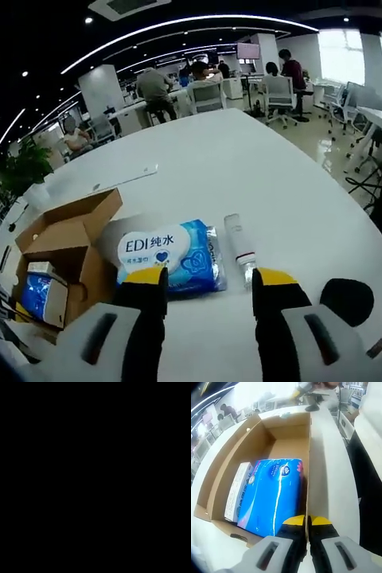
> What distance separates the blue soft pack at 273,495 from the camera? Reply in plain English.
The range from the camera to the blue soft pack at 273,495 is 12.1 cm.
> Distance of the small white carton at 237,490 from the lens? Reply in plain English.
In camera coordinates, the small white carton at 237,490 has a depth of 13.8 cm.
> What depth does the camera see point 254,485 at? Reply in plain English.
From where the picture was taken, point 254,485 is about 13.8 cm away.
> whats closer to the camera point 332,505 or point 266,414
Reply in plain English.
In the depth comparison of point 332,505 and point 266,414, the closer one is point 332,505.
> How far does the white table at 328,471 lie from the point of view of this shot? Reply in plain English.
From the viewpoint of this photo, the white table at 328,471 is 18.5 cm away.
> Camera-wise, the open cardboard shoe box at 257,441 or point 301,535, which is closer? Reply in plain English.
Between the open cardboard shoe box at 257,441 and point 301,535, the one more in the foreground is point 301,535.
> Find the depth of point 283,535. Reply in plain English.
The distance between the camera and point 283,535 comes out to 6.7 cm.
